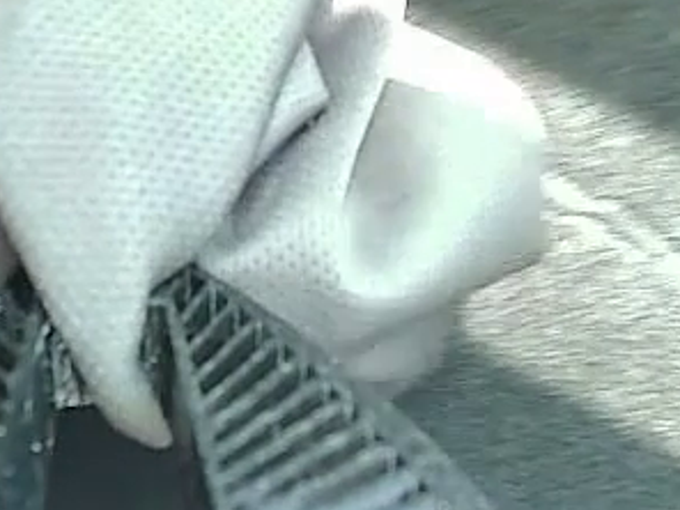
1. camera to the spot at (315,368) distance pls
0.110 m
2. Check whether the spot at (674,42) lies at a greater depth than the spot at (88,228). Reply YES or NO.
YES
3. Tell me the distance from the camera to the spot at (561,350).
0.251 m
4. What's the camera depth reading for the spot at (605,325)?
0.251 m
